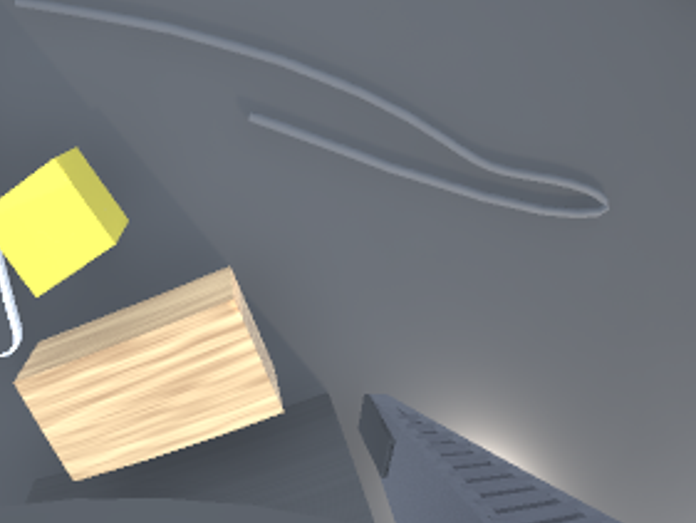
**Between the cube at x=55, y=221 and the block at x=152, y=377, what's the distance in centimeters?**
6.7 cm

**Taking the cube at x=55, y=221 as the reference, how far behind it is point x=605, y=117 in depth in centimeters?**
7.7 cm

**How far does point x=273, y=479 lie from the point of view of this shot in centimeters?**
21.8 cm

